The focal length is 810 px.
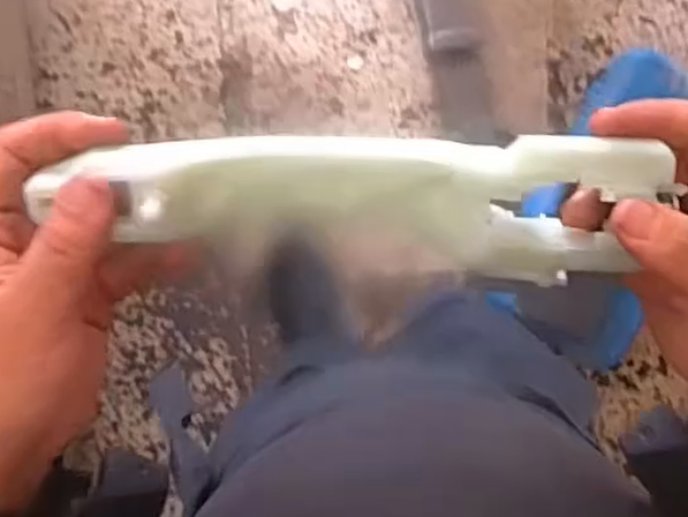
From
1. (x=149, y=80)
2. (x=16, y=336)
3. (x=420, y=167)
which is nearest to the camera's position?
(x=16, y=336)

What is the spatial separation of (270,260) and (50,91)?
1.589 ft

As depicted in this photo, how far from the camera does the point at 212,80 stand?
1.477 metres

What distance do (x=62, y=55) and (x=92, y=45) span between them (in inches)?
2.24

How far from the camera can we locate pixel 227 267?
4.930 ft

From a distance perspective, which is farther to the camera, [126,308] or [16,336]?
[126,308]

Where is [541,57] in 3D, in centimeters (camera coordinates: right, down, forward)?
(36.4, -37.1, 147.2)

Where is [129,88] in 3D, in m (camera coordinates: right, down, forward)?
(-0.378, -0.301, 1.462)

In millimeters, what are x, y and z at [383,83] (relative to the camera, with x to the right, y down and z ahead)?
(72, -318, 1473)

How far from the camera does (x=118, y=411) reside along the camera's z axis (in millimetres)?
1510

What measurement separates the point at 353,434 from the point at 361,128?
1.049 metres

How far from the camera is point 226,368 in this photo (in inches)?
59.83

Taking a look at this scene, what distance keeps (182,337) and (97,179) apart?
123.3 centimetres

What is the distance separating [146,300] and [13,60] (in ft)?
1.569

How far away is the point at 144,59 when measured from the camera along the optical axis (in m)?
1.458

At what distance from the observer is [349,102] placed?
4.859 ft

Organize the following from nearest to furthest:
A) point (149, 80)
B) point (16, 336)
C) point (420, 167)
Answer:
point (16, 336), point (420, 167), point (149, 80)

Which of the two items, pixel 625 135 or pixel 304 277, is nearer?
pixel 625 135

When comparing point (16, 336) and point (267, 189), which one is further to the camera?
point (267, 189)

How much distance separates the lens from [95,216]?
1.013ft

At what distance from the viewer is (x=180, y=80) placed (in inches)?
57.92

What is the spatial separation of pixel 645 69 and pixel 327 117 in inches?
22.34

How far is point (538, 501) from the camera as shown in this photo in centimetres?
43.4
